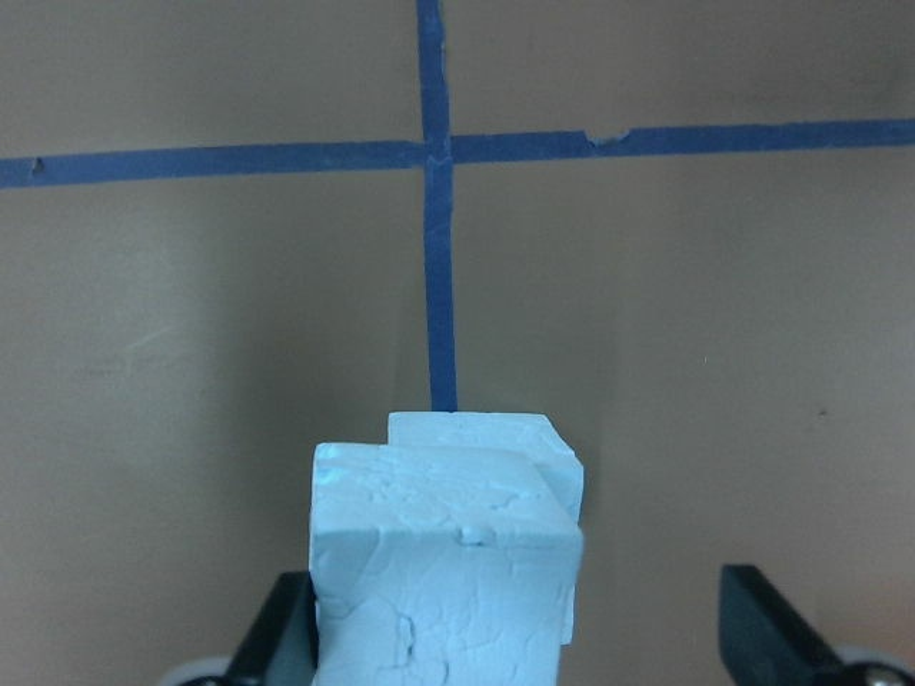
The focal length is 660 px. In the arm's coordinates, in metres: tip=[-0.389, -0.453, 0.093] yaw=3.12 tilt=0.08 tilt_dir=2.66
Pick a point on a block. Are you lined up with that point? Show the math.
Block: pixel (446, 549)
Going straight down, the gripper lands at: (512, 583)
Error right in the picture ~ -0.016 m
Error up in the picture ~ 0.015 m
Picture right, in the arm's axes = (cos(yaw), sin(yaw)) = (cos(3.12), sin(3.12)) = (-1.000, 0.022)
Picture up, in the arm's axes = (-sin(yaw), cos(yaw)) = (-0.022, -1.000)
Move = error right * picture right + error up * picture up = -0.016 * (-1.000, 0.022) + 0.015 * (-0.022, -1.000) = (0.016, -0.015) m
New position = tip + move = (-0.389, -0.453) + (0.016, -0.015) = (-0.373, -0.468) m
Length of the move = sqrt(0.016**2 + (-0.015)**2) = 0.022 m
Lined up (within 0.02 m)? 0.022 >= 0.02, so no
